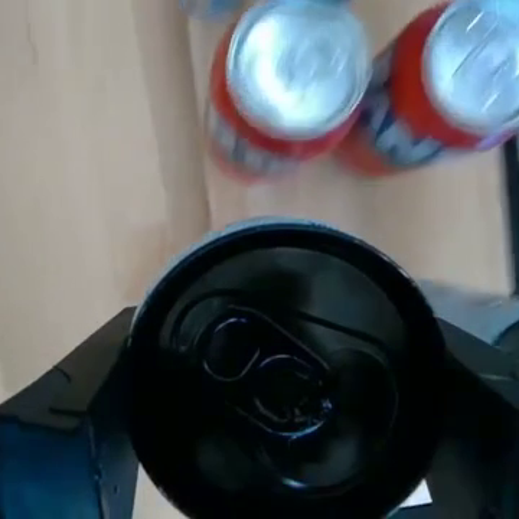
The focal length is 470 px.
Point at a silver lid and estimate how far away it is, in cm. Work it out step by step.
Position in the image: (300, 49)
Edge pixels: (227, 69), (369, 69)
Apparent size = 369 − 227 = 142 px
Physical size ≈ 5.5 cm
Distance = focal length × physical size / apparent size = 470 × 5.5 / 142 = 18.2 cm
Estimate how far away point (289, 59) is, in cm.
18.0
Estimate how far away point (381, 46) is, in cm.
30.7
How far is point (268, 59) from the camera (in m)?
0.180
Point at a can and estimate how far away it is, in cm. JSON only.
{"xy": [463, 72], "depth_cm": 18.5}
